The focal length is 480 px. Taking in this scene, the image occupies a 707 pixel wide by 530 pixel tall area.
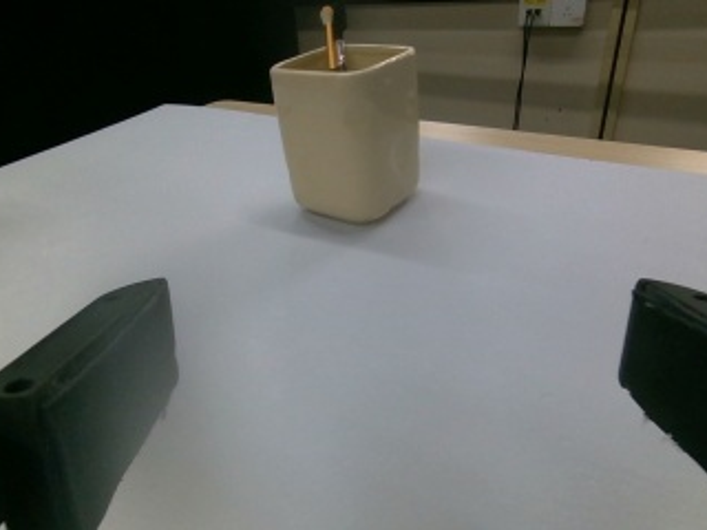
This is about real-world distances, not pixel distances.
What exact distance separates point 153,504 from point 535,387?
6.76 inches

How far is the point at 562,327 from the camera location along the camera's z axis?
24.9cm

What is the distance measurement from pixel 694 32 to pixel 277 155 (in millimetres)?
1236

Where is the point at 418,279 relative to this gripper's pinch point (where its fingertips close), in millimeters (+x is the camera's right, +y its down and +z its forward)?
(31, 0, 183)

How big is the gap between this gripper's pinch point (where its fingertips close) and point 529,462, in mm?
121

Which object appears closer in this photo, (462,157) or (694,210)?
(694,210)

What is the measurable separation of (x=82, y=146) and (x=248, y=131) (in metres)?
0.210

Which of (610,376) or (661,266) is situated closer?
(610,376)

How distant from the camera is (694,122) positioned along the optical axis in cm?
126.4

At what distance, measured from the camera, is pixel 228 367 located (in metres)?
0.251

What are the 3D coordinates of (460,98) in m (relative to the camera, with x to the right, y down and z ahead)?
(0.347, -0.540, 1.549)

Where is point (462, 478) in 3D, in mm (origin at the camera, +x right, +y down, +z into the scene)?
(43, 84, 188)

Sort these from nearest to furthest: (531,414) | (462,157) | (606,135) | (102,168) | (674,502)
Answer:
(674,502), (531,414), (462,157), (102,168), (606,135)

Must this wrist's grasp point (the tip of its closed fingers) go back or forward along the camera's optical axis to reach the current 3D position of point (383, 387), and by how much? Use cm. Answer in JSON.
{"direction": "forward", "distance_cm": 11.7}

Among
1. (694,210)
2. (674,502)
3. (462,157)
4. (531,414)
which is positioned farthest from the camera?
(462,157)

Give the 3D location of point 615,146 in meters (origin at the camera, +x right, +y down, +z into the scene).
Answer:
(0.264, -0.119, 0.481)

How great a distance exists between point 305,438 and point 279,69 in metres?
0.234

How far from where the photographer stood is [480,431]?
0.204 m

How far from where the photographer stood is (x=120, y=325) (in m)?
0.074

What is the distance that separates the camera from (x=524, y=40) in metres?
1.367

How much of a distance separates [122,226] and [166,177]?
94mm

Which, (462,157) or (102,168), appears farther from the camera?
(102,168)

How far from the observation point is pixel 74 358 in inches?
2.54

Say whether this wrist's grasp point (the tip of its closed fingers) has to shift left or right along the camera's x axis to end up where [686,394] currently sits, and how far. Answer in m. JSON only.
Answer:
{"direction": "right", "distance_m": 0.044}

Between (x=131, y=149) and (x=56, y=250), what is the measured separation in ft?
0.727

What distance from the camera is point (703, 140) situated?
1.272 m

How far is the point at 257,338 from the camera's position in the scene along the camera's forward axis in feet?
0.874
